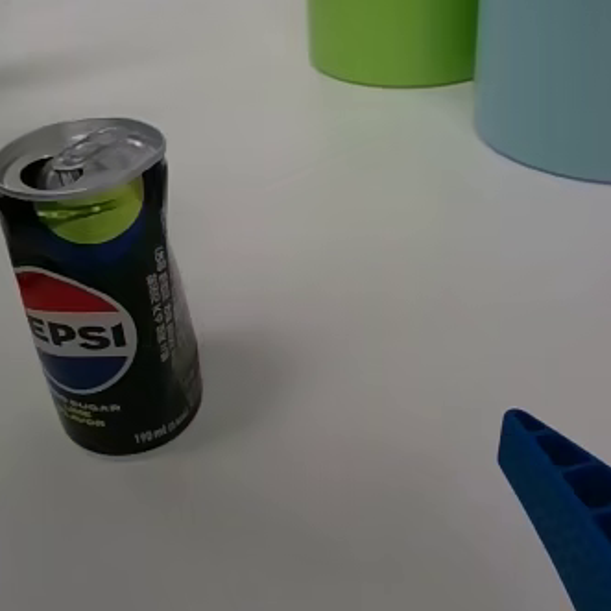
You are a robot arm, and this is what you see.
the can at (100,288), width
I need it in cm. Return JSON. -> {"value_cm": 4.8}
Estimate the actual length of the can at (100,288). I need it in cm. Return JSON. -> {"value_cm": 11.1}
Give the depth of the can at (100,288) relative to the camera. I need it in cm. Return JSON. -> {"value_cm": 20.7}
